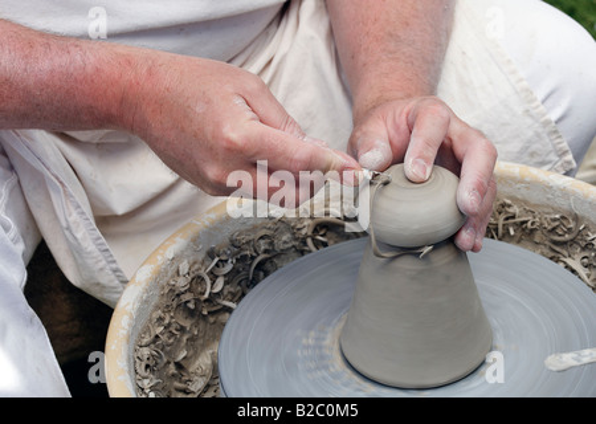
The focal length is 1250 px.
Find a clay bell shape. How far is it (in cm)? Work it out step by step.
Location: (416, 289)
Edge pixels: (400, 164), (416, 387)
Size in pixels = √((416 − 400)² + (387 − 164)²) = 224 px
Real size ≈ 16.0 cm
Depth = focal length × real size ÷ size in pixels = 1250 × 16.0 ÷ 224 = 89.3 cm
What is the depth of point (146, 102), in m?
0.945
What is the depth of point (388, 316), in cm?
89.7
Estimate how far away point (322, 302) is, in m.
0.992
